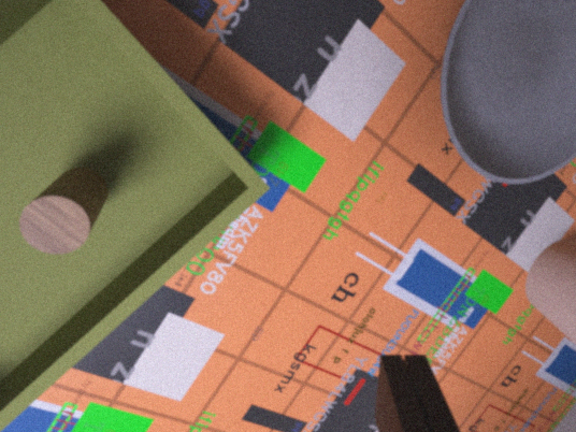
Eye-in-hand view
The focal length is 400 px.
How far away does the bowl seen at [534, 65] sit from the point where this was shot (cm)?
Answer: around 24.1 cm
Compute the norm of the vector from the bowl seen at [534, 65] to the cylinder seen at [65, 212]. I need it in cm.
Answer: around 26.7 cm
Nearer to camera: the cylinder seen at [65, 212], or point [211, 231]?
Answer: the cylinder seen at [65, 212]
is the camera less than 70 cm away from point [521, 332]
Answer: yes
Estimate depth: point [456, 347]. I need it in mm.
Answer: around 306 mm
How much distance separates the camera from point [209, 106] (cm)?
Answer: around 20.3 cm
